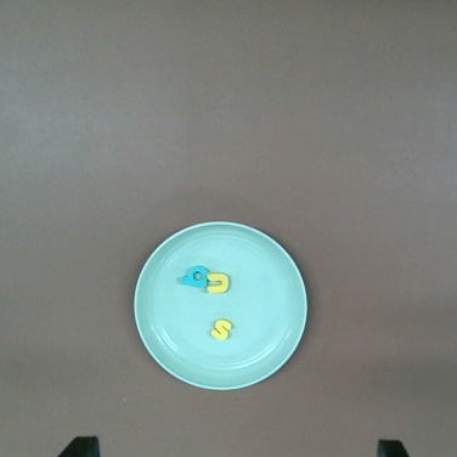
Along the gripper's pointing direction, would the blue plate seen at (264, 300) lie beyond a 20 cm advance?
yes

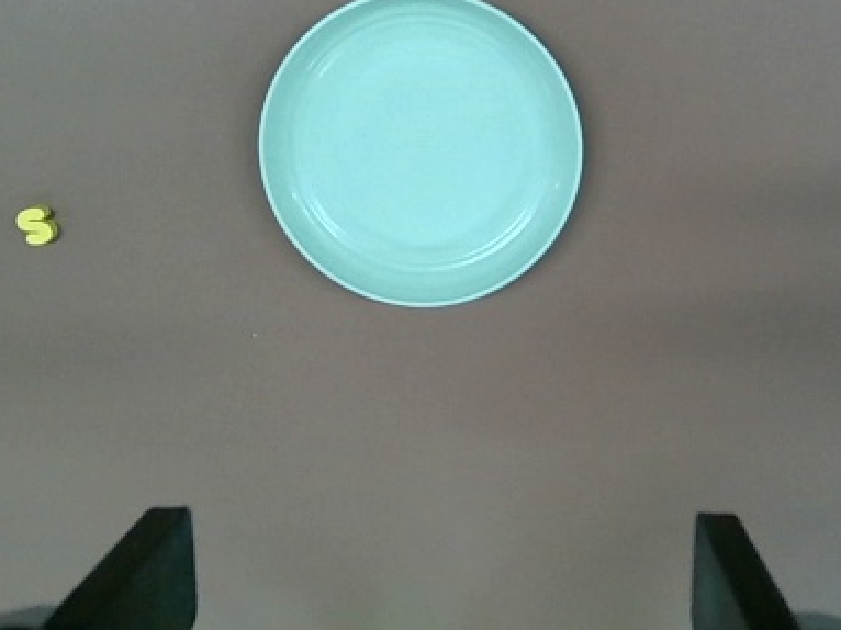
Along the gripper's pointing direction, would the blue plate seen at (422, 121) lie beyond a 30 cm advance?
yes

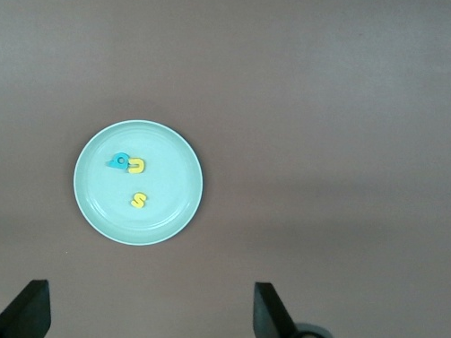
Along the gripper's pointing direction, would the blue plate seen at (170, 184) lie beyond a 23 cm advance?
yes

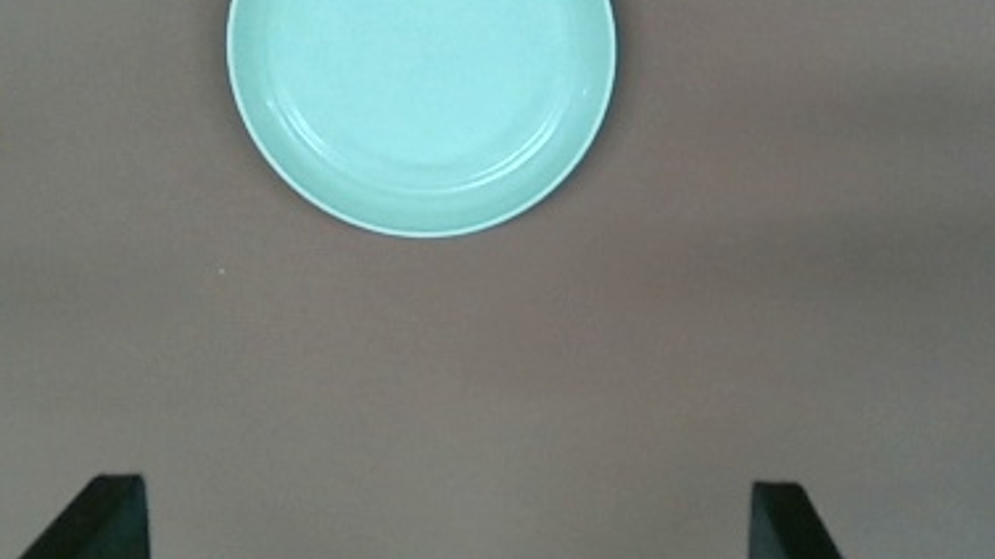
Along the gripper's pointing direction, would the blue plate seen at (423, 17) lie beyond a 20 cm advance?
yes

